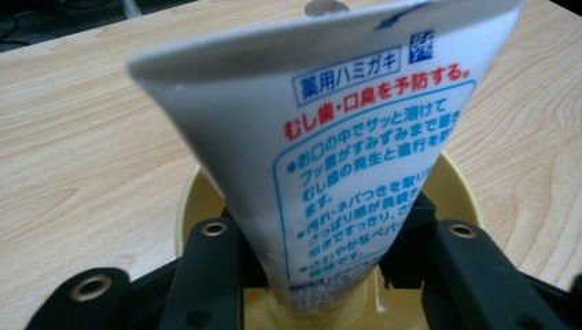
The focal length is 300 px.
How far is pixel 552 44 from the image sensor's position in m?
0.308

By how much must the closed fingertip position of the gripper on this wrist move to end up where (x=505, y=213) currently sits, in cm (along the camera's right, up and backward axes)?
(13.4, -2.5, -8.5)

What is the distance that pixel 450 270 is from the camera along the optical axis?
0.061 meters

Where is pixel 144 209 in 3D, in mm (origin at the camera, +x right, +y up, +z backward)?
(-93, -28, -189)

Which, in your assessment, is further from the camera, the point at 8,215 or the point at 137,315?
the point at 8,215

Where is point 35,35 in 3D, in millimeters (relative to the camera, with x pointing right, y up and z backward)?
(-1092, 555, -1261)

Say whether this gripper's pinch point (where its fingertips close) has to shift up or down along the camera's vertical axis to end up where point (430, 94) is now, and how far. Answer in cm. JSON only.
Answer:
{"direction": "up", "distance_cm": 1.9}

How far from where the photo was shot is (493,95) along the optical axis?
10.29 inches

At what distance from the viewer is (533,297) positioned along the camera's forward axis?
52 millimetres

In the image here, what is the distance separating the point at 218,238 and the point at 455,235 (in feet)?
0.186

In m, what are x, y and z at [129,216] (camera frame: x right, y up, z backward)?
(-0.101, -0.032, -0.186)

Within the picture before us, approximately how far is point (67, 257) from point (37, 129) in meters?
0.110

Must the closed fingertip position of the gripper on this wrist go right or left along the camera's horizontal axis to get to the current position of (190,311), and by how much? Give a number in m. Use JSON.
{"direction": "left", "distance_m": 0.027}

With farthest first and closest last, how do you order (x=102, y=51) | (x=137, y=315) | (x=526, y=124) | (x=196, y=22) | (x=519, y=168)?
(x=196, y=22), (x=102, y=51), (x=526, y=124), (x=519, y=168), (x=137, y=315)

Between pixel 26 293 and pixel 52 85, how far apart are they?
16.7cm

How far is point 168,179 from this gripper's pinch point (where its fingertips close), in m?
0.128

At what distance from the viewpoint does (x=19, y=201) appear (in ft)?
0.615

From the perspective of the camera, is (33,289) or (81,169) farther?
(81,169)

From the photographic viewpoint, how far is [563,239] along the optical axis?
190 mm

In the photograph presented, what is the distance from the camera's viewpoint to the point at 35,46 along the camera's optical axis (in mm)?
268

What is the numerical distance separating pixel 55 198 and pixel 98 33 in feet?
0.584

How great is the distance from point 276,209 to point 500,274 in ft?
0.149

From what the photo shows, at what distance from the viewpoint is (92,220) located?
18.3cm

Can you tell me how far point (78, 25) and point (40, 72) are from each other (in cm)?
139.6

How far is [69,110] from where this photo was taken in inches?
9.05

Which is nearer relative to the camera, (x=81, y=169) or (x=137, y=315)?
(x=137, y=315)

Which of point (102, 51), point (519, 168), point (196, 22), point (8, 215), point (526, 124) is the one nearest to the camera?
point (8, 215)
